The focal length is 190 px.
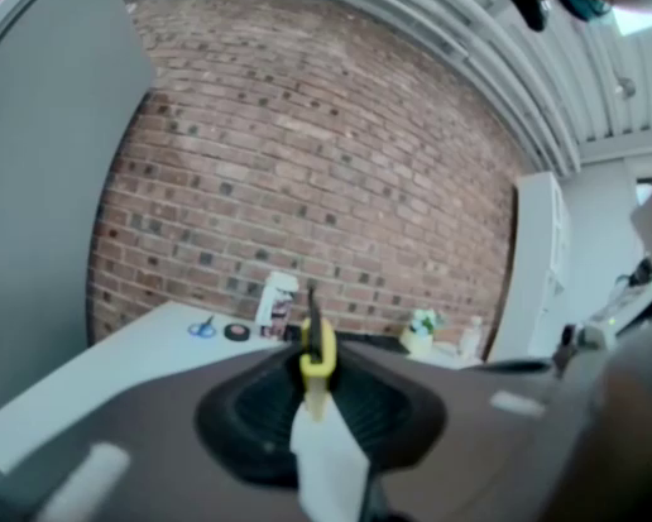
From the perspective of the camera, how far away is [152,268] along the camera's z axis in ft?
1.549

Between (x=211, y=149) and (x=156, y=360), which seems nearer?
(x=156, y=360)

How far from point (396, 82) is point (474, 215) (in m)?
0.787

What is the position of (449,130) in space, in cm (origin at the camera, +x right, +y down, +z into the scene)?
(66.3, -67.3, 78.6)

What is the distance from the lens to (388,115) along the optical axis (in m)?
0.669

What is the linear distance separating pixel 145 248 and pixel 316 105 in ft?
2.543

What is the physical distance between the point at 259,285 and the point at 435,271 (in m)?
0.743

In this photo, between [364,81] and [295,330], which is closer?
[295,330]

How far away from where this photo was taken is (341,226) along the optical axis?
2.135 feet

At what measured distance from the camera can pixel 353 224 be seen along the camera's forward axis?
0.663 metres

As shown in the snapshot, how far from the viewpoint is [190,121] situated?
1.486 feet

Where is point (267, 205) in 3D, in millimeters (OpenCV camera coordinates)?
(-185, -176, 568)

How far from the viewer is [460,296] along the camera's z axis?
89.1 centimetres

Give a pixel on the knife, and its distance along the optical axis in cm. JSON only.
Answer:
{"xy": [315, 354], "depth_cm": 8.5}

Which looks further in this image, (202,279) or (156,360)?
(202,279)

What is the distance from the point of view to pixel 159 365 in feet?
0.820

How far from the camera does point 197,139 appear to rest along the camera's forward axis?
18.56 inches

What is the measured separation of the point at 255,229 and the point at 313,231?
0.189m
